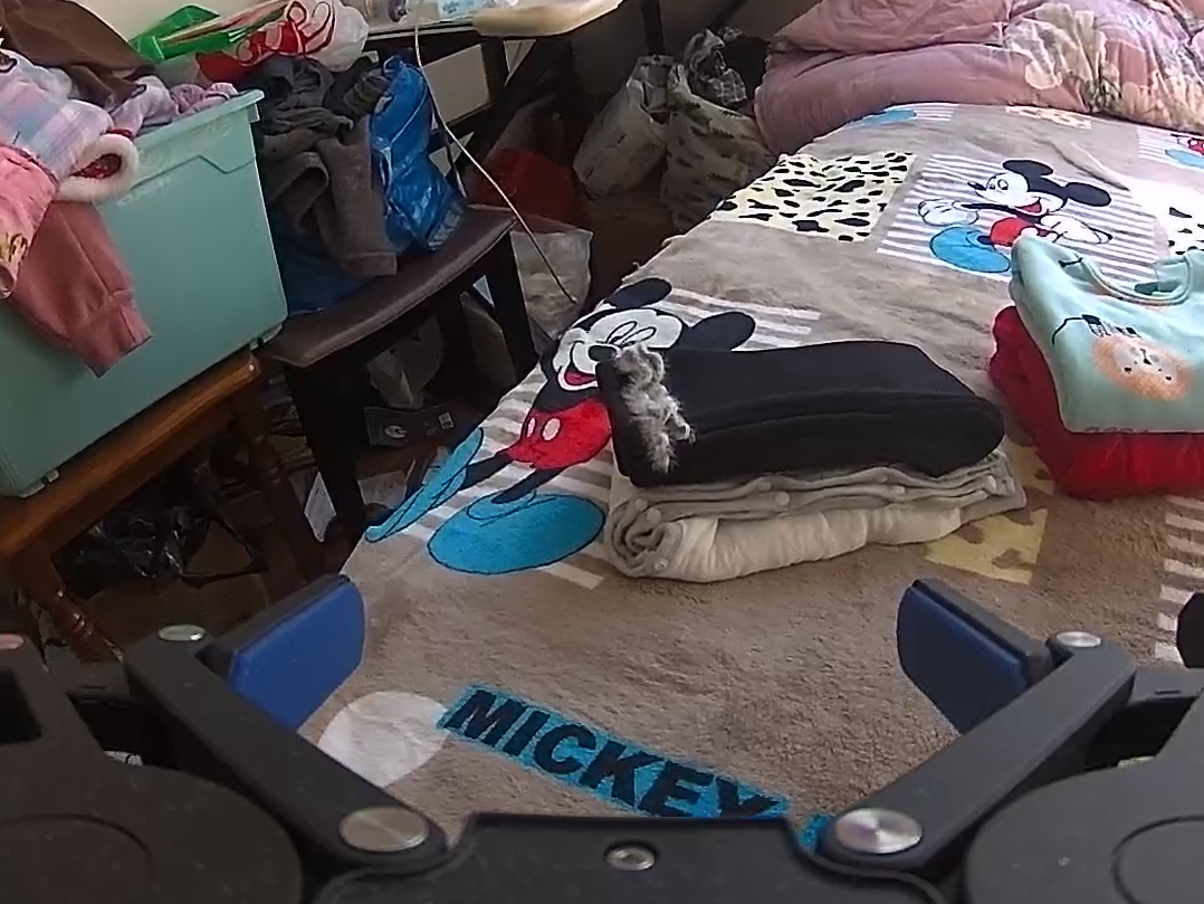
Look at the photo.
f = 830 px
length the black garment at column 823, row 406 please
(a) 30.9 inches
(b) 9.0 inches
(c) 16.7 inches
b
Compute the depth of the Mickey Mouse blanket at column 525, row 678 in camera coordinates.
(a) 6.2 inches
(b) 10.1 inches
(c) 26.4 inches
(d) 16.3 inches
d
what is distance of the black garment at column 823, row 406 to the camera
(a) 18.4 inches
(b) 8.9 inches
a
